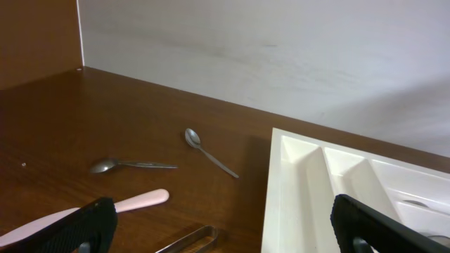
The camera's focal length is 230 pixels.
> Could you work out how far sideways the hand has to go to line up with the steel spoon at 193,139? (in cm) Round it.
6 cm left
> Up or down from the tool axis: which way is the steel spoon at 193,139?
down
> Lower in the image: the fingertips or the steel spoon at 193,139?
the fingertips
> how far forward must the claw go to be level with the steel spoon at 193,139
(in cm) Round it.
31 cm
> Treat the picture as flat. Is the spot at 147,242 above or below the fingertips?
below
